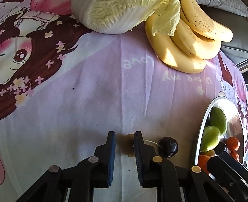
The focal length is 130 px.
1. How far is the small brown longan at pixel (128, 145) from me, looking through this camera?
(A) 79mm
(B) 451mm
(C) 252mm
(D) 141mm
D
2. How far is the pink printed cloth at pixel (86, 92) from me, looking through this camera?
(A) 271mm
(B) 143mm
B
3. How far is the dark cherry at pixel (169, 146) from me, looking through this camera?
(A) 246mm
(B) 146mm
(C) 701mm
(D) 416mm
B
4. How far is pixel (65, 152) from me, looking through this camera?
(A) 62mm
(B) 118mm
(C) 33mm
B
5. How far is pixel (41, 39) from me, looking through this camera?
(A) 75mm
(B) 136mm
B
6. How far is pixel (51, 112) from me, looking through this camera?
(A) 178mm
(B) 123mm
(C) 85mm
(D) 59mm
B
